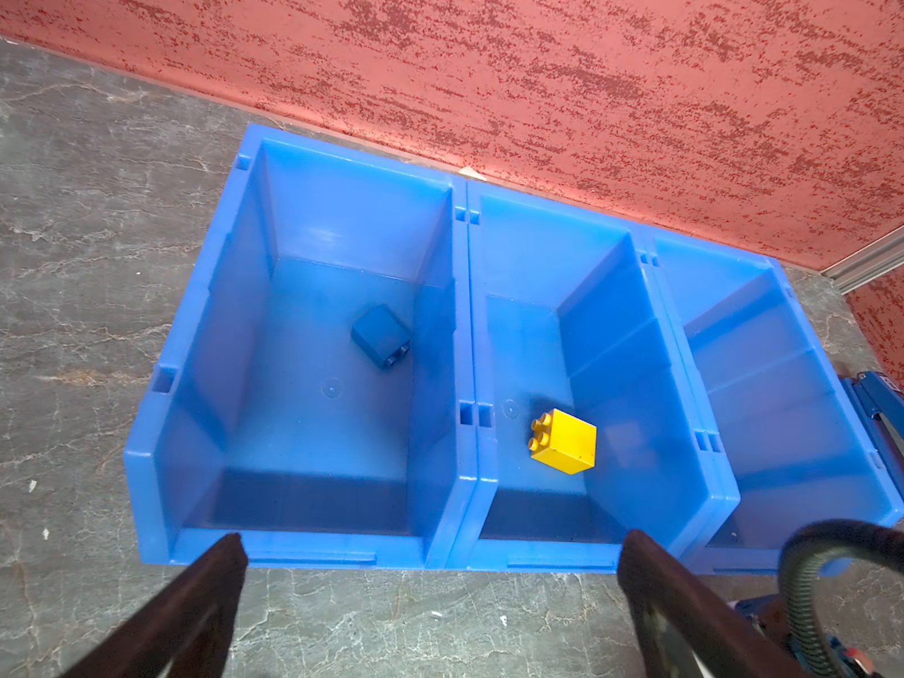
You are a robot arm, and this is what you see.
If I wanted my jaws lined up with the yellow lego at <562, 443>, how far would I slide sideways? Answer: Right 0.103 m
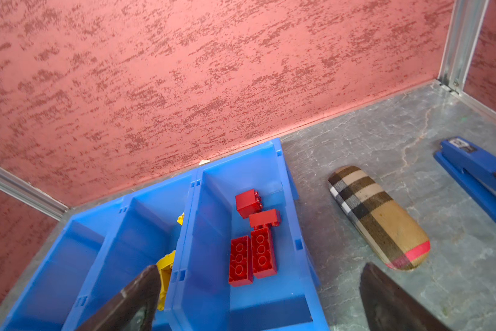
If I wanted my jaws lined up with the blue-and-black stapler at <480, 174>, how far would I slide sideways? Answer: Right 0.288 m
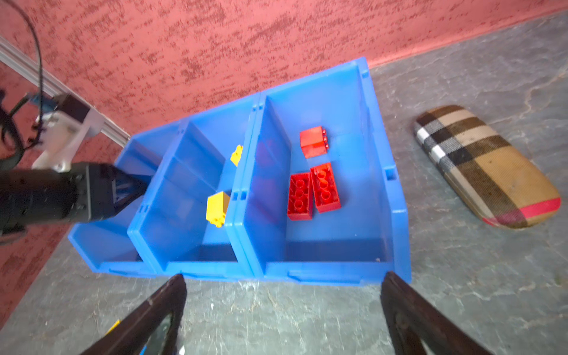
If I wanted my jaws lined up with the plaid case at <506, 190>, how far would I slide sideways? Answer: Right 0.222 m
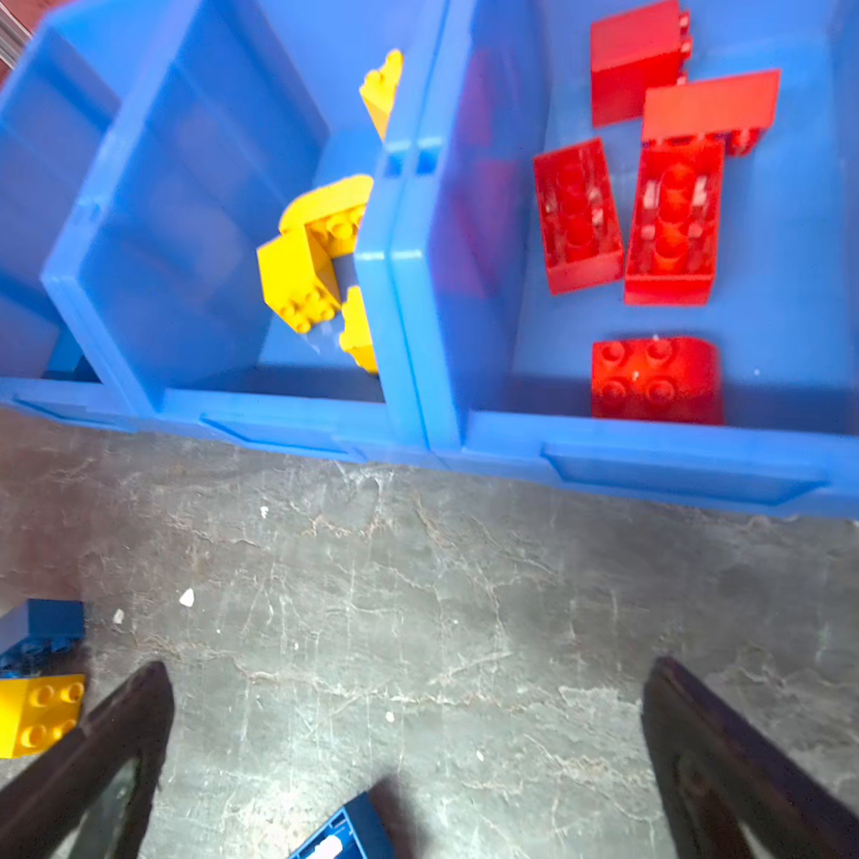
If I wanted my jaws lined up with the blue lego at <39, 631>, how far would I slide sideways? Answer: Left 0.188 m
